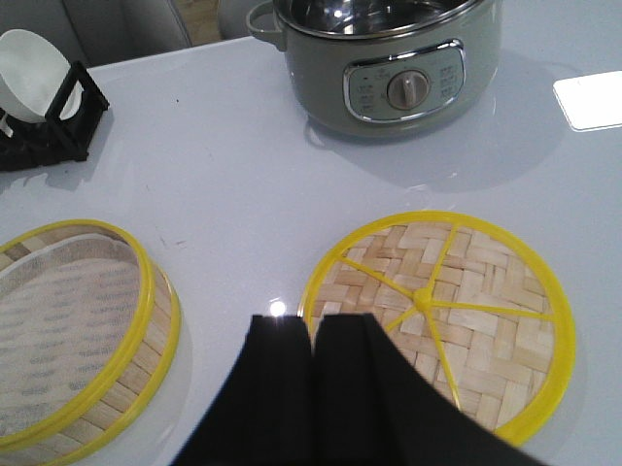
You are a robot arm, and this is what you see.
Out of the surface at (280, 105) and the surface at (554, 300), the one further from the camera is the surface at (280, 105).
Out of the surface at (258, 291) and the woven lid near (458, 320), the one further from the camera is the surface at (258, 291).
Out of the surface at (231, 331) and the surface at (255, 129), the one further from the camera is the surface at (255, 129).
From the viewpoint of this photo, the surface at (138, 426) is 0.412 metres away.
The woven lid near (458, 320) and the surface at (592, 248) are 0.155 metres apart.
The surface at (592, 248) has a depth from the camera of 0.427 metres.
